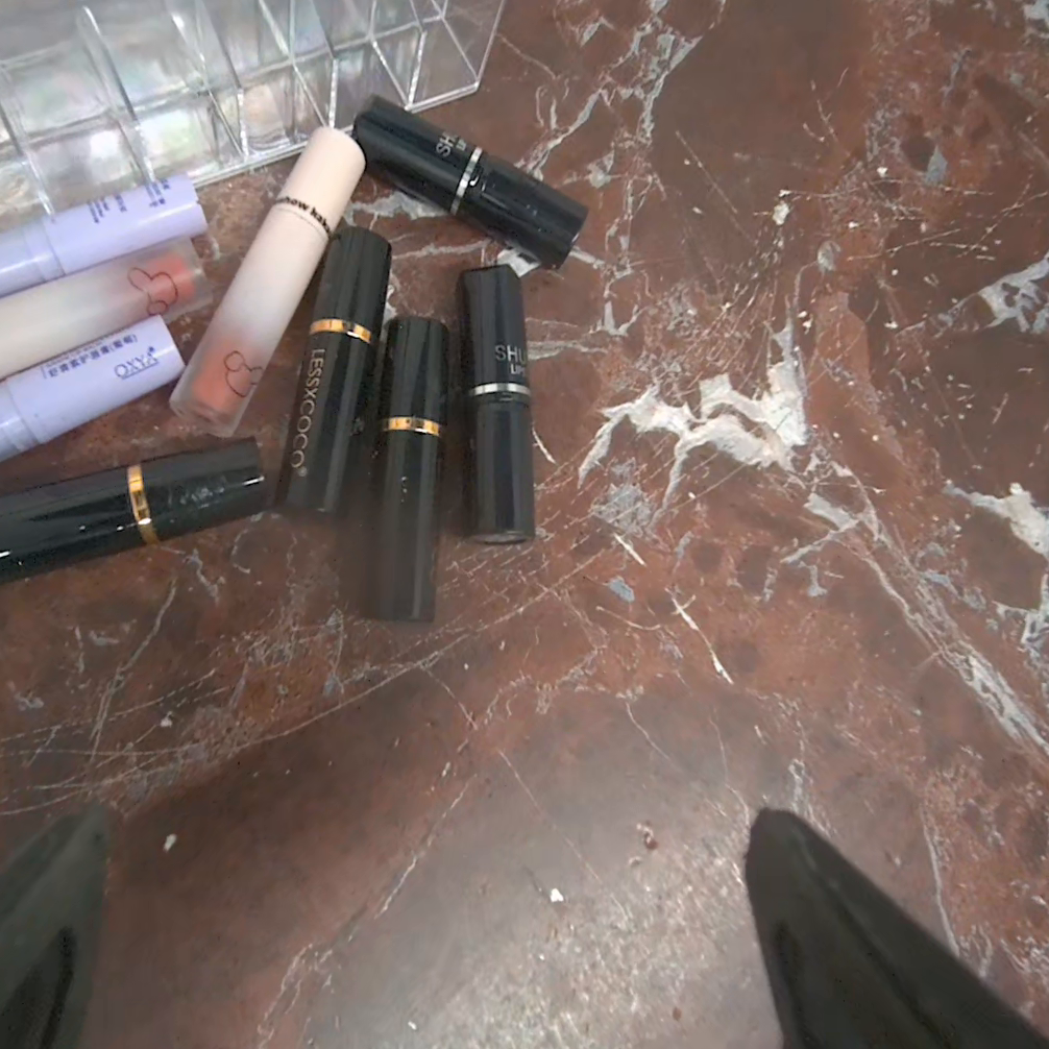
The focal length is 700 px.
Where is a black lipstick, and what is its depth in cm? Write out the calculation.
Position in the image: (11, 537)
Endpoints: (82, 478), (103, 556)
Apparent size = √((103 − 82)² + (556 − 478)²) = 81 px
True size ≈ 1.9 cm
Depth = focal length × true size / apparent size = 700 × 1.9 / 81 = 16.4 cm
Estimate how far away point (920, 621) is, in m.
0.221
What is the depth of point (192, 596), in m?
0.185
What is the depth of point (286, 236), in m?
0.200
